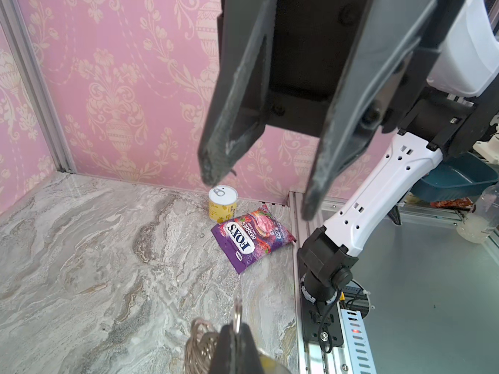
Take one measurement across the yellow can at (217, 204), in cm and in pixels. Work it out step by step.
Real size ≈ 6.9 cm
Edge pixels: (208, 204), (236, 204)
Size in pixels = 236 - 208 = 28 px
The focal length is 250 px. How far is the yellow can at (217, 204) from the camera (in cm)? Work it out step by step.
Depth = focal length × real size / size in pixels = 250 × 6.9 / 28 = 61.6 cm
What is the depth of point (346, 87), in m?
0.076
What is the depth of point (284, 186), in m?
0.768
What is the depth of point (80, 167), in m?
0.825
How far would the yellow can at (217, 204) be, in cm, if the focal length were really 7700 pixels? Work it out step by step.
Depth = focal length × real size / size in pixels = 7700 × 6.9 / 28 = 1897.5 cm
